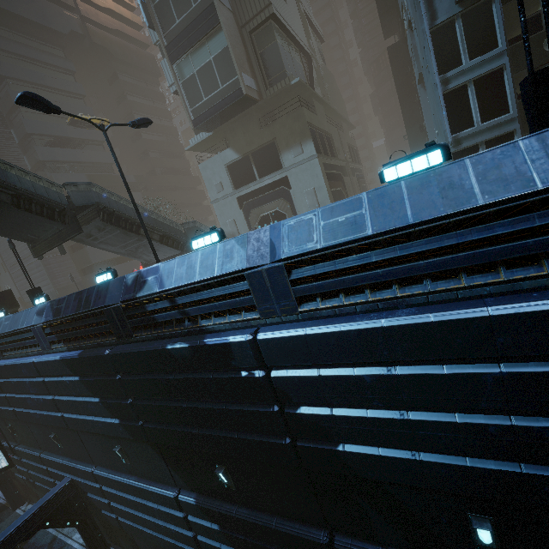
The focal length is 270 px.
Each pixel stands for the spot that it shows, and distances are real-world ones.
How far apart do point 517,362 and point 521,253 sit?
1.63 meters

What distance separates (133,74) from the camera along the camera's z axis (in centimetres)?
4481

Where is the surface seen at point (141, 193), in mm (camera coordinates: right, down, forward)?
(-19207, -11748, 39781)

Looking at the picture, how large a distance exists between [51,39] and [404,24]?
41.2m

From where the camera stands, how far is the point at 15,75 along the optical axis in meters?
30.2

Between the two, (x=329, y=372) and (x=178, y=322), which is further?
(x=178, y=322)

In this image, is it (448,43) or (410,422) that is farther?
(448,43)

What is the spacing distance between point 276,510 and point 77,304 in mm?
9736

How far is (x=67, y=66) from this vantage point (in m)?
35.3

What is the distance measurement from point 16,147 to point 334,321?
43202mm

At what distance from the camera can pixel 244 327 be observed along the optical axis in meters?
6.69

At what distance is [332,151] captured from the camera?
2906cm

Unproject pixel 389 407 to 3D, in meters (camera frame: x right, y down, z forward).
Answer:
(2.24, 2.59, 5.34)

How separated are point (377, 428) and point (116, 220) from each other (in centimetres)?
1607

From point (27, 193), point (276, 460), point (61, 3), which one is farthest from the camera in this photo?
point (61, 3)

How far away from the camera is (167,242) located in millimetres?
18281

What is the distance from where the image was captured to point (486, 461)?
474 cm

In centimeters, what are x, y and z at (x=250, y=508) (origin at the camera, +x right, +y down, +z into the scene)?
(-78, 742, 872)

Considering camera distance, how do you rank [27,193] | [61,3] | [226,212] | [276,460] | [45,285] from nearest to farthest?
[276,460] < [27,193] < [226,212] < [45,285] < [61,3]

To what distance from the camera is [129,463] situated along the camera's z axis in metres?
11.5

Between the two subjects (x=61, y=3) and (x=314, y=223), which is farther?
(x=61, y=3)

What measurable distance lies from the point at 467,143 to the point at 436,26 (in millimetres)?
5913

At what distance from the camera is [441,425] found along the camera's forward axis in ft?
15.8
